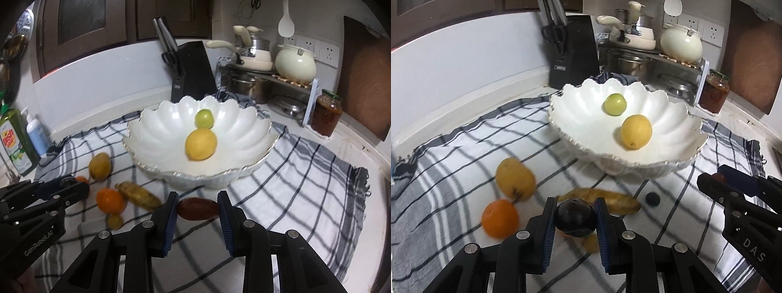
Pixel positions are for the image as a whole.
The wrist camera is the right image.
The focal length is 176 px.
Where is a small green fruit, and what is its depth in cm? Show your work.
Position in the image: (615, 104)
Edge pixels: (607, 97), (623, 113)
Size in pixels = sqrt((623 - 607)^2 + (113 - 97)^2) = 23 px
Actual size ≈ 4.8 cm
Depth = focal length * actual size / size in pixels = 176 * 4.8 / 23 = 36.7 cm
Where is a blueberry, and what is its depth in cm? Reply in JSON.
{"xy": [652, 198], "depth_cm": 21.7}
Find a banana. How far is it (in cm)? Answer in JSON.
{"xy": [614, 198], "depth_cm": 20.1}
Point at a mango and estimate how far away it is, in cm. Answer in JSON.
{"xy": [515, 179], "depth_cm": 20.7}
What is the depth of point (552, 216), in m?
0.098
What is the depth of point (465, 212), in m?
0.204
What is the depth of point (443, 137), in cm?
31.7
